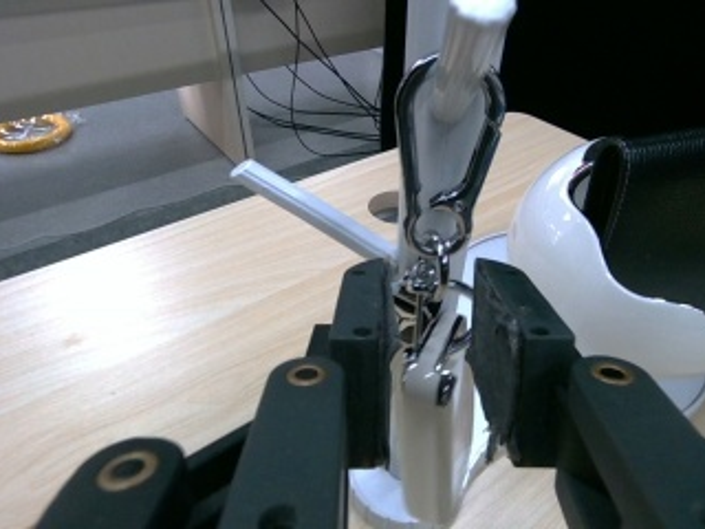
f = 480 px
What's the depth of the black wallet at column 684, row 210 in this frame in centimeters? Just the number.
20.3

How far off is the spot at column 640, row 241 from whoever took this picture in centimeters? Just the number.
20.6

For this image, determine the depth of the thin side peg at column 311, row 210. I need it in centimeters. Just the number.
13.3

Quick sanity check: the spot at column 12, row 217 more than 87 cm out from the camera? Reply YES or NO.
YES

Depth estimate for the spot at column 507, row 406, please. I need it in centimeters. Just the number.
7.9

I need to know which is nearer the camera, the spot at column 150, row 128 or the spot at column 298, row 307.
spot at column 298, row 307

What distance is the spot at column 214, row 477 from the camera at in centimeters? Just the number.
6.7

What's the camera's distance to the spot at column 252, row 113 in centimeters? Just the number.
209.6

